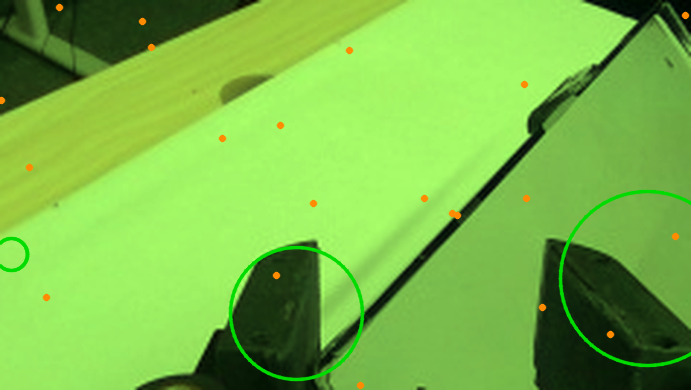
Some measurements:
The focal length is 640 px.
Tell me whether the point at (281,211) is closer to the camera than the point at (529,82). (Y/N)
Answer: Y
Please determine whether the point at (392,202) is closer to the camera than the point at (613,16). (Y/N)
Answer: Y
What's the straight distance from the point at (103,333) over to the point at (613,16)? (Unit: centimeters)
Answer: It comes to 42.0 centimetres.
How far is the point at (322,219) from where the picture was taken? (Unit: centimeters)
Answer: About 27.5 centimetres from the camera.
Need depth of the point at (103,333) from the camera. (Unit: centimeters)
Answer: Somewhere near 22.0 centimetres.
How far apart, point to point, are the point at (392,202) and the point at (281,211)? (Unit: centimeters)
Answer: Estimated: 5.1 centimetres.
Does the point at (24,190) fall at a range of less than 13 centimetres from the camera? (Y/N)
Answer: N
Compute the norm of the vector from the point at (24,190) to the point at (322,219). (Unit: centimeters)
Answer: Somewhere around 14.2 centimetres.
